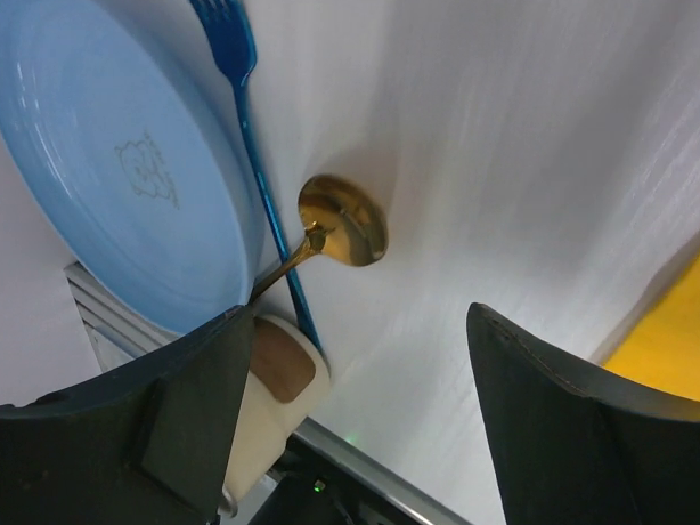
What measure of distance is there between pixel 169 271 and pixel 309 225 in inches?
5.20

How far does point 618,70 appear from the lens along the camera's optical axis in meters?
0.110

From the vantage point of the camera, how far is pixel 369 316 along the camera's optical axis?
0.214 metres

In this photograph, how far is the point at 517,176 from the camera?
0.456ft

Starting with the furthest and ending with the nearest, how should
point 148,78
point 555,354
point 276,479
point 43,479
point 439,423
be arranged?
point 276,479 → point 439,423 → point 148,78 → point 555,354 → point 43,479

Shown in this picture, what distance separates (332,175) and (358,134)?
0.023 m

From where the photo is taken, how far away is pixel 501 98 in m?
0.129

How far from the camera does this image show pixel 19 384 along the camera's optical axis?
1.429 ft

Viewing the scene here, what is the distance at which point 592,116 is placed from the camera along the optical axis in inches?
4.67

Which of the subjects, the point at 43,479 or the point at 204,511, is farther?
the point at 204,511

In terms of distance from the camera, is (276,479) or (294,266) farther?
(276,479)

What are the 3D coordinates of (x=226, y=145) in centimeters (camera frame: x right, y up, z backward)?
(-5.2, 4.9, -18.5)

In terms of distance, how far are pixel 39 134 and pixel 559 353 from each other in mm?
300

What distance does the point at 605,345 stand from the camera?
0.152 m

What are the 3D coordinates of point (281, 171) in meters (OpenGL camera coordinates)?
(-0.030, 0.040, -0.196)

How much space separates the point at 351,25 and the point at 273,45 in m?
0.036

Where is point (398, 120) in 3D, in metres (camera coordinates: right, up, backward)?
(0.017, 0.049, -0.152)

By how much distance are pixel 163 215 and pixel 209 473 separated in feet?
0.625

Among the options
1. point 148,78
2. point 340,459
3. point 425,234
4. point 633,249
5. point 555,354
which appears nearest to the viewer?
point 555,354

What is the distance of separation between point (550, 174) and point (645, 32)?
4.2 cm

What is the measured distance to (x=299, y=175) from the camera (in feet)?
0.627

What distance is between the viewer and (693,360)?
5.34 inches

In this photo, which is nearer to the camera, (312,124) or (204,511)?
(204,511)
